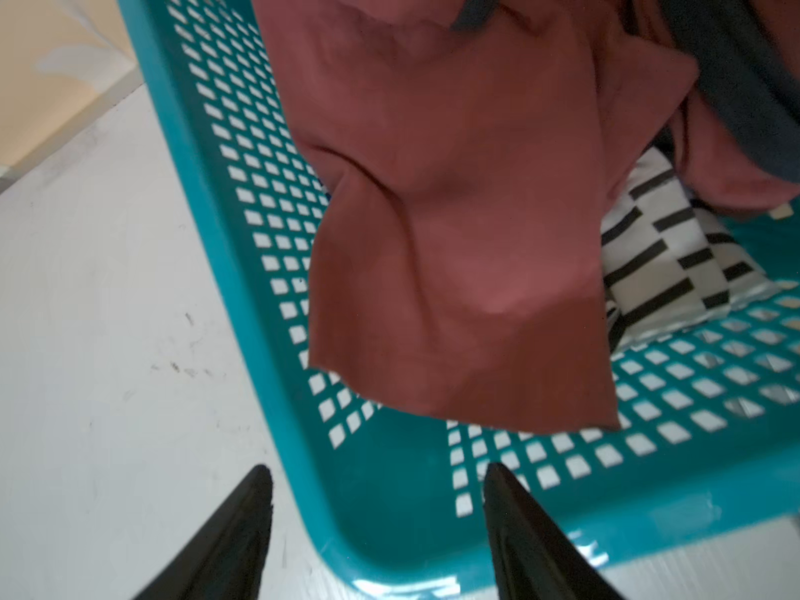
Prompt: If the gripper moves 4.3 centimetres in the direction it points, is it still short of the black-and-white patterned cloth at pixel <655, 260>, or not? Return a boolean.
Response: true

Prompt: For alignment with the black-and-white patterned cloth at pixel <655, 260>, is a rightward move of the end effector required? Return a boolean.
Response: true

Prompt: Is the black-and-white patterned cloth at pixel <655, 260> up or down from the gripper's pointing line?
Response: up

